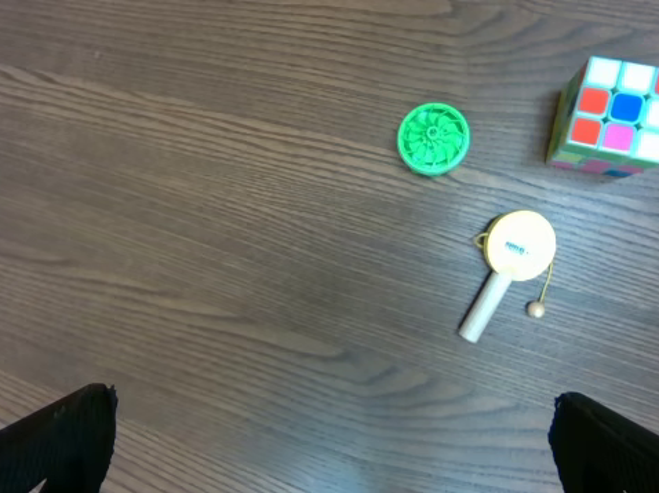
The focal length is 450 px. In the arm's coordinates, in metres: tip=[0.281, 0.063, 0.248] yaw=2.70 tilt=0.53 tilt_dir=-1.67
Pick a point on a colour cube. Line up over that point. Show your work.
Colour cube: pixel (621, 95)
Where the gripper would land: (399, 306)
Offset right in the picture ~ 0.136 m
Offset up in the picture ~ 0.134 m
Picture right, in the arm's axes = (cos(yaw), sin(yaw)) = (cos(2.70), sin(2.70)) = (-0.904, 0.427)
Picture up, in the arm's axes = (-sin(yaw), cos(yaw)) = (-0.427, -0.904)
Move = offset right * picture right + offset up * picture up = 0.136 * (-0.904, 0.427) + 0.134 * (-0.427, -0.904) = (-0.180, -0.063) m
Target = tip + move = (0.281, 0.063) + (-0.180, -0.063) = (0.101, 0.000) m
Length of the move = sqrt((-0.180)**2 + (-0.063)**2) = 0.191 m
Already lined up (within 0.02 m)? 0.191 >= 0.02, so no
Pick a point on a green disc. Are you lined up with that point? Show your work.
Green disc: pixel (434, 130)
Where the gripper would land: (399, 306)
Offset right in the picture ~ 0.027 m
Offset up in the picture ~ 0.129 m
Picture right, in the arm's axes = (cos(yaw), sin(yaw)) = (cos(2.70), sin(2.70)) = (-0.904, 0.427)
Picture up, in the arm's axes = (-sin(yaw), cos(yaw)) = (-0.427, -0.904)
Move = offset right * picture right + offset up * picture up = 0.027 * (-0.904, 0.427) + 0.129 * (-0.427, -0.904) = (-0.079, -0.105) m
Target = tip + move = (0.281, 0.063) + (-0.079, -0.105) = (0.202, -0.042) m
Length of the move = sqrt((-0.079)**2 + (-0.105)**2) = 0.131 m
Lined up (within 0.02 m)? 0.131 >= 0.02, so no
